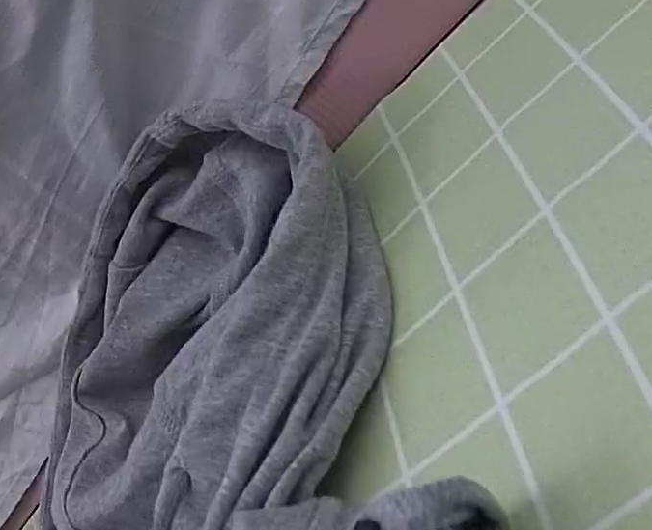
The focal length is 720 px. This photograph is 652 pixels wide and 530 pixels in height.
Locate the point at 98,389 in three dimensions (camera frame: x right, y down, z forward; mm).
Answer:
(-111, 57, 333)

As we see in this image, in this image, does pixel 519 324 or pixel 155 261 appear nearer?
pixel 519 324

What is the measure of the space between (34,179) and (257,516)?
0.224 meters

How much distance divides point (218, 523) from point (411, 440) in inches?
2.47

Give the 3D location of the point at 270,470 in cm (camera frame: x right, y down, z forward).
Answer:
(-1.7, 6.0, 20.7)

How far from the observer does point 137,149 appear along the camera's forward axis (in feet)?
1.053

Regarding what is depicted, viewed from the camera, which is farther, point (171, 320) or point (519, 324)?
point (171, 320)

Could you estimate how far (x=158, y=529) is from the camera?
8.84 inches

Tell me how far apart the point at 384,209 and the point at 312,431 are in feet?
0.318

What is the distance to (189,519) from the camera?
0.710ft

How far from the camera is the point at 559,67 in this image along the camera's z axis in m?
0.231

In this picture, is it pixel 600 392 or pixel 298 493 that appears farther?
pixel 298 493

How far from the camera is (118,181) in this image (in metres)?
0.331

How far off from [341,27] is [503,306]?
6.41 inches

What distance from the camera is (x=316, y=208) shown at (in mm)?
255

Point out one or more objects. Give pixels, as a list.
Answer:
- hood (223, 325)

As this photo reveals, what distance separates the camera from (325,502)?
0.198 metres

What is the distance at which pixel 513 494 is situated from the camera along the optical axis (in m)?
0.170
